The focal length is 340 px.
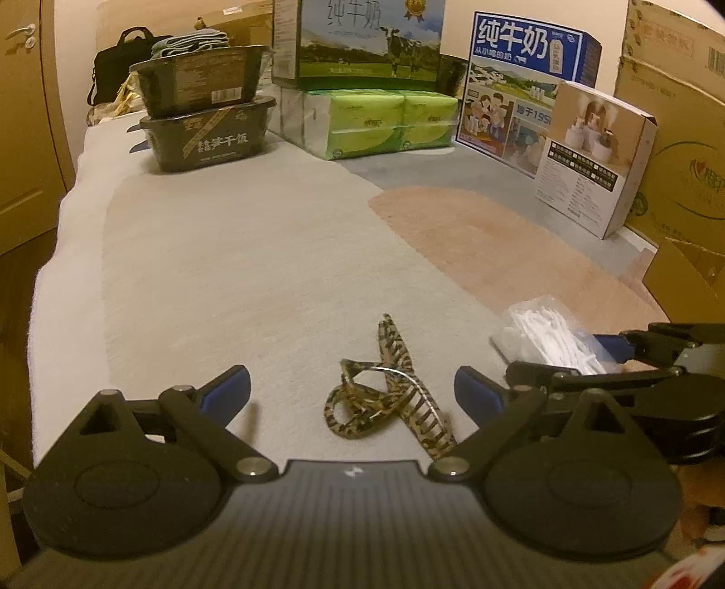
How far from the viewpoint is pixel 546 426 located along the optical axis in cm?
8.0

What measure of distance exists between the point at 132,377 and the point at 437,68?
2.074 ft

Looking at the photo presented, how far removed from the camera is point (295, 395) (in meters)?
0.178

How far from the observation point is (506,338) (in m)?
0.198

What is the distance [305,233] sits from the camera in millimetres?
301

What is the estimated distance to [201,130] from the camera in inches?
15.27

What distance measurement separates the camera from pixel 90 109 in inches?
34.72

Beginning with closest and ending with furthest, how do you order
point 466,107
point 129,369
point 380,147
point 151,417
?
1. point 151,417
2. point 129,369
3. point 380,147
4. point 466,107

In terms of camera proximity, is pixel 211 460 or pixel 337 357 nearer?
pixel 211 460

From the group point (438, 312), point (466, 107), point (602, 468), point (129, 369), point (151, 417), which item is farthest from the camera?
point (466, 107)

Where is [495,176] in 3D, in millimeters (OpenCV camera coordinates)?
(223, -174, 474)

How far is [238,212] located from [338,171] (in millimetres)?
158

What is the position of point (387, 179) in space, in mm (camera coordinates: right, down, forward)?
(43, -137, 413)

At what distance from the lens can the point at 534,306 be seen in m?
0.210

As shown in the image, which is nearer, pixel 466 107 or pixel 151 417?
pixel 151 417

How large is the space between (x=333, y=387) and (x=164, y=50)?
110.7 centimetres

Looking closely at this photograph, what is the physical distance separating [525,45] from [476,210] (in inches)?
13.32

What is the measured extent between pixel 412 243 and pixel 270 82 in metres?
0.399

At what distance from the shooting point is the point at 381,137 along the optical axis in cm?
46.7

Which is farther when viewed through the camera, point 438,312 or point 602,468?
point 438,312

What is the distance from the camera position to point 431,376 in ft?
0.635

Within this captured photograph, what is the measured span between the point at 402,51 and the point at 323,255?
41.4 cm

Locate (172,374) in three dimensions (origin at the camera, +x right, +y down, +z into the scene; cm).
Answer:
(-10.8, 5.2, 17.7)
